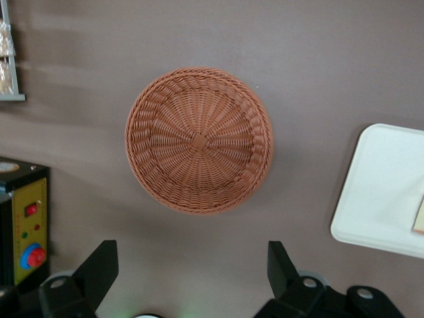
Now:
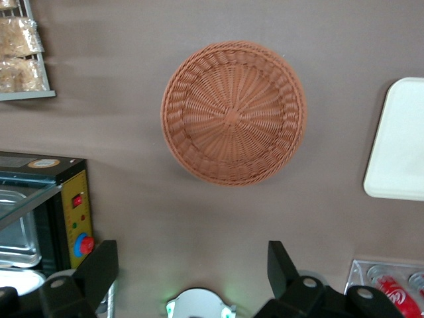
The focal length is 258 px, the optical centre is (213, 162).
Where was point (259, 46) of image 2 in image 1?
[229, 75]
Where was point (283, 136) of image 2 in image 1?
[249, 167]
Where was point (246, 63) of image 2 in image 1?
[218, 90]
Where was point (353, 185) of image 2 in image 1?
[320, 227]
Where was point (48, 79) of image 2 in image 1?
[18, 82]
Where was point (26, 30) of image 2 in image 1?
[0, 32]
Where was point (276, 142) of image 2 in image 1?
[243, 173]
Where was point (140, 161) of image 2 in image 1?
[104, 175]
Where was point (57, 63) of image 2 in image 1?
[30, 68]
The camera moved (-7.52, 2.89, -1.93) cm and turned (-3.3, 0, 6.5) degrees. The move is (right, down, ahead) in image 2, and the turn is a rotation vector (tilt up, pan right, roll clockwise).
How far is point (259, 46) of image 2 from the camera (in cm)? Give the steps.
In image 1: (229, 75)
Lens distortion: small
With the camera's turn undone = (229, 75) rotated by (3.3, 0, -6.5) degrees = (218, 57)
Disparity in x = 218 - 259 = -41 px
Pixels from centre = 218 - 213 = 5 px
Depth = (focal length · move right - pixels from centre · move ahead) / disparity = (258 · (-7.52) - 5 · (-1.93)) / (-41) = (-1940.16 - (-9.65)) / (-41) = -1930.51 / (-41) = 47.1 cm
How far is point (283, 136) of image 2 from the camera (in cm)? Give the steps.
In image 1: (249, 167)
Lens distortion: small
With the camera's turn undone = (249, 167) rotated by (3.3, 0, -6.5) degrees = (249, 148)
Disparity in x = 249 - 283 = -34 px
Pixels from centre = 249 - 213 = 36 px
Depth = (focal length · move right - pixels from centre · move ahead) / disparity = (258 · (-7.52) - 36 · (-1.93)) / (-34) = (-1940.16 - (-69.48)) / (-34) = -1870.68 / (-34) = 55.0 cm
